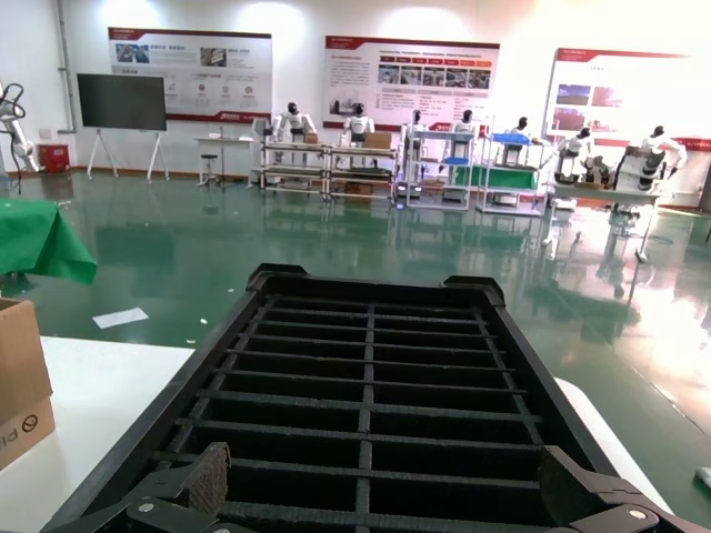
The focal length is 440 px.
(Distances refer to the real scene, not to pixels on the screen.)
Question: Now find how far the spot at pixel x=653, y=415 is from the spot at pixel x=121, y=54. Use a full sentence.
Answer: A string stretched from the spot at pixel x=121, y=54 to the spot at pixel x=653, y=415 would measure 7.58 meters.

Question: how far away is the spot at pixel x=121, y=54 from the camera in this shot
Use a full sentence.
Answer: The spot at pixel x=121, y=54 is at a depth of 6.36 meters.

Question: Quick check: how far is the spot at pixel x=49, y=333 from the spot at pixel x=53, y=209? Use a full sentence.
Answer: Taking depth into account, the spot at pixel x=49, y=333 and the spot at pixel x=53, y=209 are 0.75 meters apart.

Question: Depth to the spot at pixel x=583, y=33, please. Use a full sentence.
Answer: The spot at pixel x=583, y=33 lies at roughly 5.66 meters from the camera.

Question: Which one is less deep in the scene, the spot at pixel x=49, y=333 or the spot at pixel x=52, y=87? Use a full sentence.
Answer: In the depth comparison of the spot at pixel x=49, y=333 and the spot at pixel x=52, y=87, the closer one is the spot at pixel x=49, y=333.

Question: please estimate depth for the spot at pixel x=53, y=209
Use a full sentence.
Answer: The distance between the lens and the spot at pixel x=53, y=209 is 1.80 meters.

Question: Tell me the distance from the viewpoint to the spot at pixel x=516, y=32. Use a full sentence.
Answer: The distance between the lens and the spot at pixel x=516, y=32 is 5.82 meters.

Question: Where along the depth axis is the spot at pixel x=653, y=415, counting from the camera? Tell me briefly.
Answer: The spot at pixel x=653, y=415 sits 1.91 meters from the camera.

